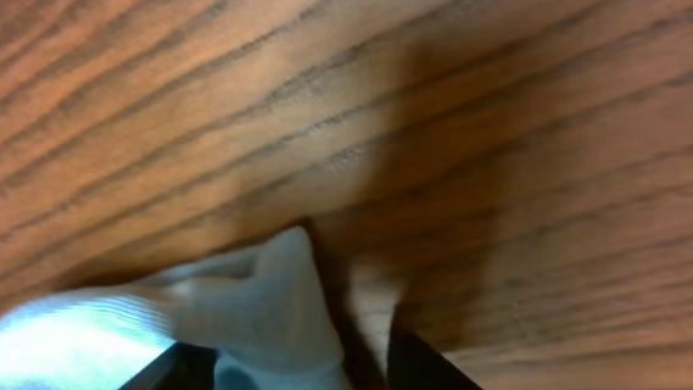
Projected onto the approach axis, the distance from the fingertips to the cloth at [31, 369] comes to 0.007 metres.
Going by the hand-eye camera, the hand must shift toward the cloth down.
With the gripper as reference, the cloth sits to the left.
